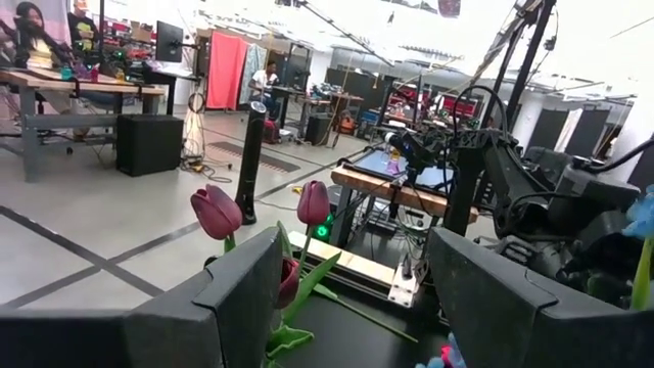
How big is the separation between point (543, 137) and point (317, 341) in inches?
195.74

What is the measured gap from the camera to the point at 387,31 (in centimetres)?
488.6

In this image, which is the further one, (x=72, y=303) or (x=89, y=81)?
(x=89, y=81)

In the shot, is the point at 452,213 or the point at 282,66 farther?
the point at 282,66

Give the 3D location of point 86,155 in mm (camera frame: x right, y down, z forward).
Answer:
(-2557, -326, 3452)

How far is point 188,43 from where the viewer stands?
13.703 feet

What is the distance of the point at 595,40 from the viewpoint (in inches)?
148.19

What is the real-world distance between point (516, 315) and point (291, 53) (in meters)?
5.621

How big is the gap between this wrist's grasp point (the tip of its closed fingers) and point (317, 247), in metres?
0.793

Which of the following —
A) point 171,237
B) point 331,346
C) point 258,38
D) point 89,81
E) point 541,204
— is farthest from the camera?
point 258,38

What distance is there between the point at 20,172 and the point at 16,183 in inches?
10.41

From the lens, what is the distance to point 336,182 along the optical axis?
1.785m

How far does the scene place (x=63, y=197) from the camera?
8.340 ft

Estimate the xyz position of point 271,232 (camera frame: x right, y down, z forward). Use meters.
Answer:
(-0.017, 0.013, 0.098)

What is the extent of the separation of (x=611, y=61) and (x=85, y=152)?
5.983m

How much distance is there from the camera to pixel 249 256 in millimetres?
80

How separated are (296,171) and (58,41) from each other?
2.762 meters

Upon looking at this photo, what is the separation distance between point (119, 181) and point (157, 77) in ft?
4.486

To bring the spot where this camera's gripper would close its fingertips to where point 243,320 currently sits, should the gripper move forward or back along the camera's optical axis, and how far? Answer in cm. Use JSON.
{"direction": "back", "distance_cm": 4.2}

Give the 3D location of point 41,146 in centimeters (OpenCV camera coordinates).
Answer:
(-257.2, -35.9, 292.7)

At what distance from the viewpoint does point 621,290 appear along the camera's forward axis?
0.293m

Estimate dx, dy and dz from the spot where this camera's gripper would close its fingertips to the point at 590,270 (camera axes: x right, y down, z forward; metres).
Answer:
(0.236, 0.060, 0.199)

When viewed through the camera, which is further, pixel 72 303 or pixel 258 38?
pixel 258 38

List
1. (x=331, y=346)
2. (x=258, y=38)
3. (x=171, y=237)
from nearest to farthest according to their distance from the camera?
(x=331, y=346), (x=171, y=237), (x=258, y=38)

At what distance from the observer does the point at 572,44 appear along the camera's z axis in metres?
3.870

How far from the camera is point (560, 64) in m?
4.026

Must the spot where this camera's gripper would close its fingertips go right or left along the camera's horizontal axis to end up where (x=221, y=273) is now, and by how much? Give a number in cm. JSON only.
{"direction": "left", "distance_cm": 3.3}
